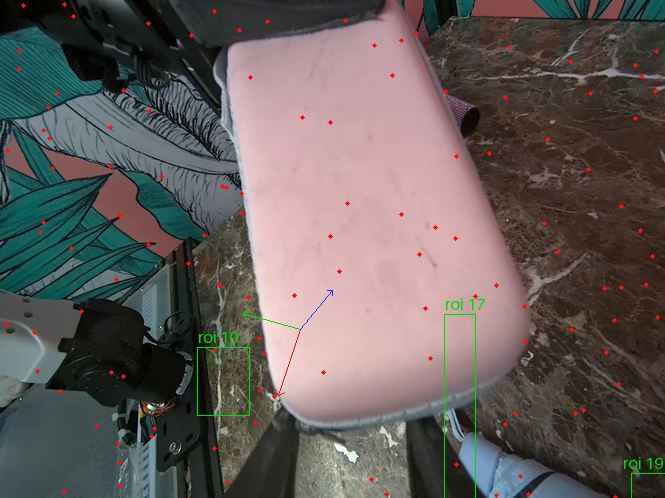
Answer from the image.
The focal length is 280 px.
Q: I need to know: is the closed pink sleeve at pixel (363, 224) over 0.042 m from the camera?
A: yes
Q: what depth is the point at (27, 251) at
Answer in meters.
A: 0.534 m
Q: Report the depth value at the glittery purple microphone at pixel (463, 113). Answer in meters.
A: 0.360 m
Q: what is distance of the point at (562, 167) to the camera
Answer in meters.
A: 0.291 m
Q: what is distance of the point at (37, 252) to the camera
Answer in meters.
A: 0.540 m
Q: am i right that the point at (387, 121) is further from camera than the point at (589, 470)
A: no
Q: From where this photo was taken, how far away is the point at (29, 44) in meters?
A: 0.407 m
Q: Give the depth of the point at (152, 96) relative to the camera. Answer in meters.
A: 0.488 m
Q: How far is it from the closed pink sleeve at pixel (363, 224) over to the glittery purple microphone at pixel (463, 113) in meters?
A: 0.362 m
